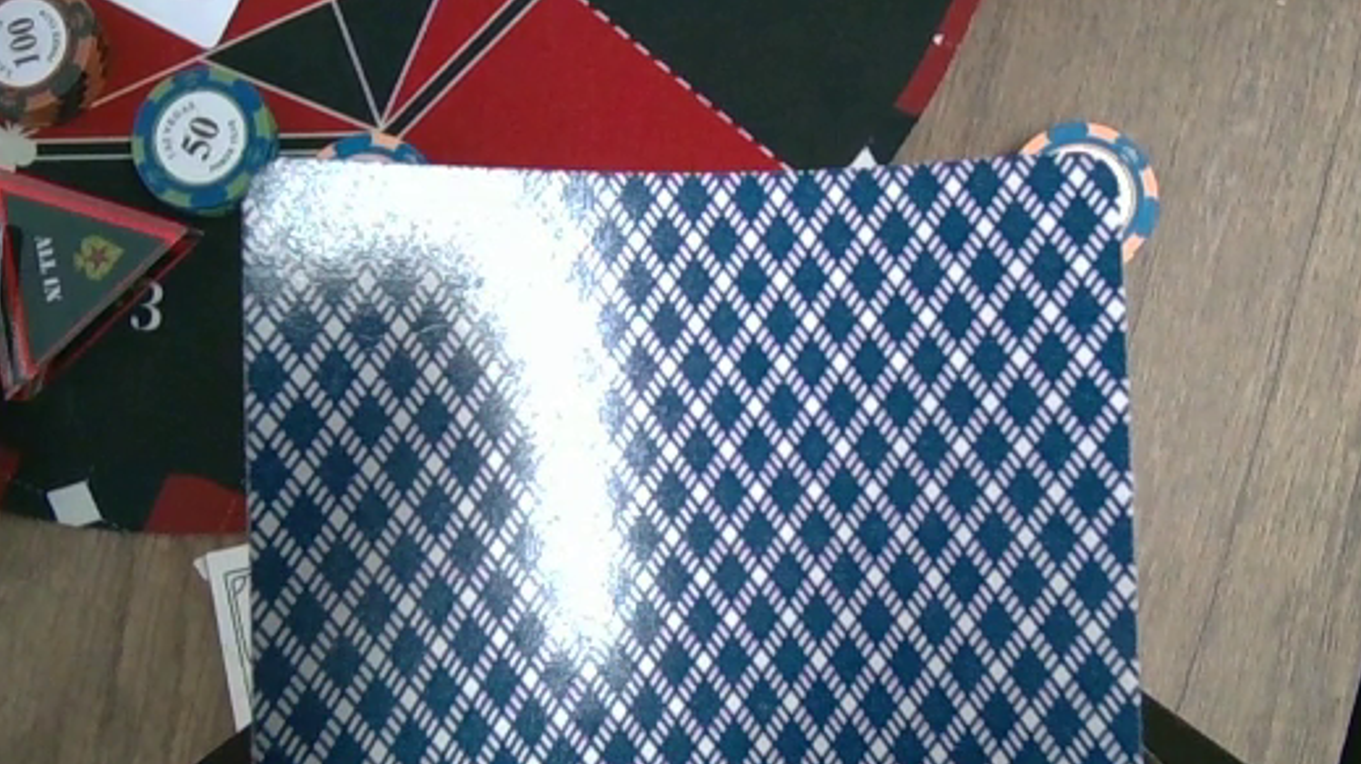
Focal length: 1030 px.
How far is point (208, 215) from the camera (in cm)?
28.8
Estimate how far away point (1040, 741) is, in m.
0.067
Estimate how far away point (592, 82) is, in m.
0.287
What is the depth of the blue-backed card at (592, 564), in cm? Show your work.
Actual size ≈ 5.8 cm
Edges: (252, 570), (1134, 555)
Apparent size = √((1134 − 252)² + (570 − 555)²) = 882 px
Distance = focal length × actual size ÷ apparent size = 1030 × 5.8 ÷ 882 = 6.8 cm
